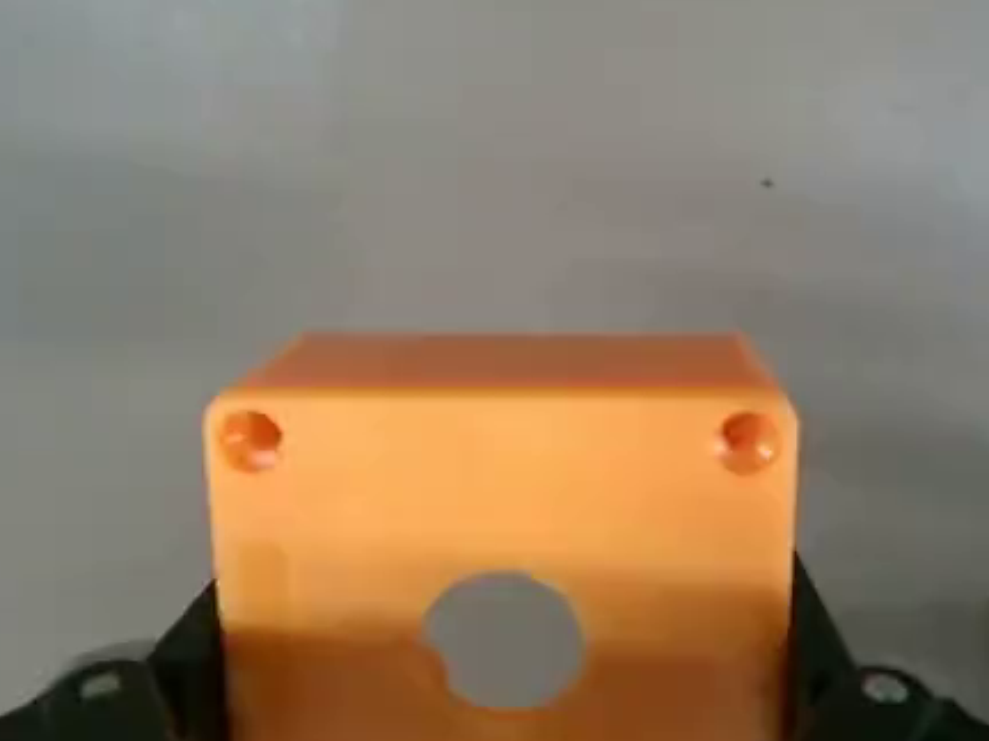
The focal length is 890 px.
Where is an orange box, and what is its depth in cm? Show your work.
Position in the image: (381, 467)
Endpoints: (218, 575), (788, 575)
Size in the image = 788 - 218 = 570 px
Real size ≈ 7.5 cm
Depth = focal length · real size / size in the image = 890 · 7.5 / 570 = 11.7 cm
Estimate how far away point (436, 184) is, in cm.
37.1
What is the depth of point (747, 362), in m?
0.135
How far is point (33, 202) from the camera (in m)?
0.363
